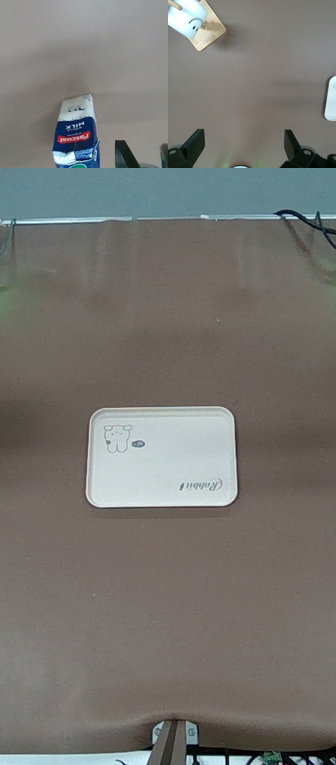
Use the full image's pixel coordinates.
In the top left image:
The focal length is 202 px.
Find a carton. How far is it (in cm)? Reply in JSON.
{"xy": [77, 145], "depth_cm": 27.4}
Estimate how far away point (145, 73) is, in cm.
48.0
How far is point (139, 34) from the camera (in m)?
0.46
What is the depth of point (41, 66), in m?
0.49
